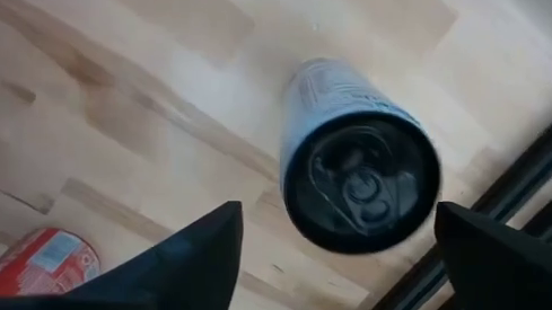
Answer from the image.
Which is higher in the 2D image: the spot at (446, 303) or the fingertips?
The fingertips
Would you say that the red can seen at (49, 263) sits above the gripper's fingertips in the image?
No
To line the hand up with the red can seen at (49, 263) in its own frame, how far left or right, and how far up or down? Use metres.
0.201 m to the left; 0.107 m down
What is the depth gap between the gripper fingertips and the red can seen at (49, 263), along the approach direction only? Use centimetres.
Approximately 12.1 cm
